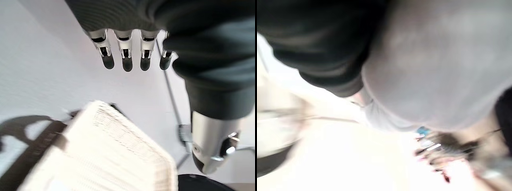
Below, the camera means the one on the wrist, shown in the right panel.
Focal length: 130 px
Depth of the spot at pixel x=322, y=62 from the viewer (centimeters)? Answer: 8.7 centimeters.
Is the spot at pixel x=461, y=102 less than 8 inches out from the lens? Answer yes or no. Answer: Yes.
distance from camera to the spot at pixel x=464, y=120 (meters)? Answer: 0.086 meters.
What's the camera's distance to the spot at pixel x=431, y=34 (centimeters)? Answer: 7.6 centimeters.
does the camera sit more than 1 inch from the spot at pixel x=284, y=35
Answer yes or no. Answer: Yes.
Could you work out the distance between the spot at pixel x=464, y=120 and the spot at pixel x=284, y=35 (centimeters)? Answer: 12.0 centimeters.
